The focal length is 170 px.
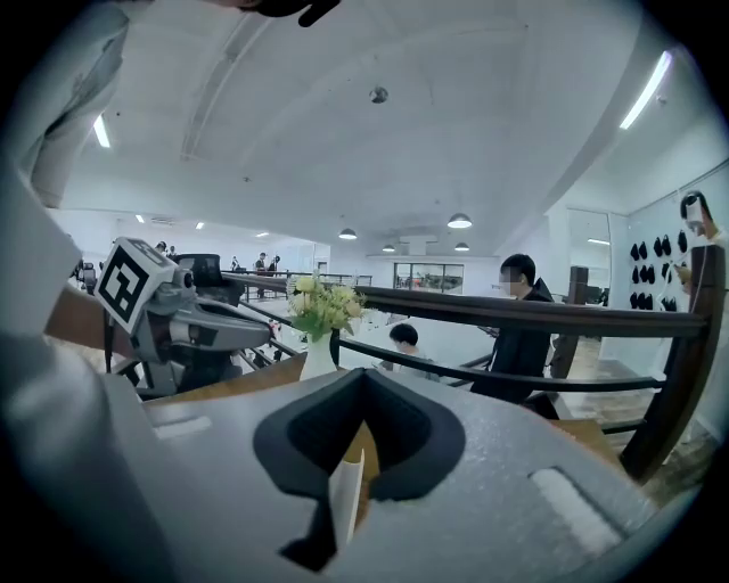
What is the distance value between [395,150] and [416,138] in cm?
46.9

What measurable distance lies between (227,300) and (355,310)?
2.628ft

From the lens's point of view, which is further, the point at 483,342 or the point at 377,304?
the point at 483,342

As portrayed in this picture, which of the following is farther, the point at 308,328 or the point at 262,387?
the point at 262,387

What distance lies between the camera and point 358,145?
260.9 cm

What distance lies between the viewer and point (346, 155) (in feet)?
9.47

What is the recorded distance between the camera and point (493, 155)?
220.8cm

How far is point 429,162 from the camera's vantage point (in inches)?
110.61

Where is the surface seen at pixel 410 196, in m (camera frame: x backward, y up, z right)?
(-4.074, 2.297, 1.152)

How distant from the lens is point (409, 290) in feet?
1.65

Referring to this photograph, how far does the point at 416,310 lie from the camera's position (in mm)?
491

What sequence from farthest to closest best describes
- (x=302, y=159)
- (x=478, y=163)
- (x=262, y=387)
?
(x=302, y=159)
(x=478, y=163)
(x=262, y=387)

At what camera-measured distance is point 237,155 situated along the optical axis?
2.53m

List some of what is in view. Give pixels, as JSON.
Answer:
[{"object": "case", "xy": [345, 490]}]

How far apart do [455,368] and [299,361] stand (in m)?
0.53

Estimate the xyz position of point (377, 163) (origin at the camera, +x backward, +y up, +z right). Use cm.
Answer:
(-305.6, 247.7, 23.4)

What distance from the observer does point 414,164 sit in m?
2.95

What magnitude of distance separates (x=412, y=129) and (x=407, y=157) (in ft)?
2.20
